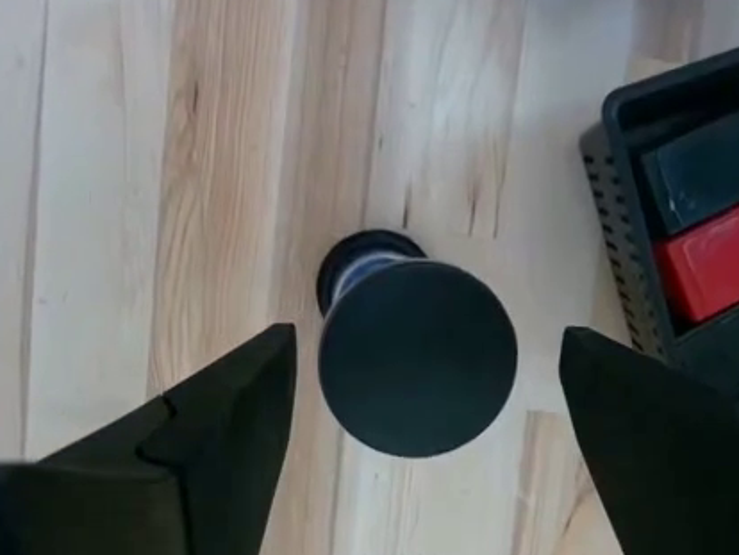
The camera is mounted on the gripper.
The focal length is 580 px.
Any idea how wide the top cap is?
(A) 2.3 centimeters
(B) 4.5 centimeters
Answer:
B
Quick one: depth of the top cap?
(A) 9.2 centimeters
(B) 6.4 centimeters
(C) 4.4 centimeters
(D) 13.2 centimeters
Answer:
D
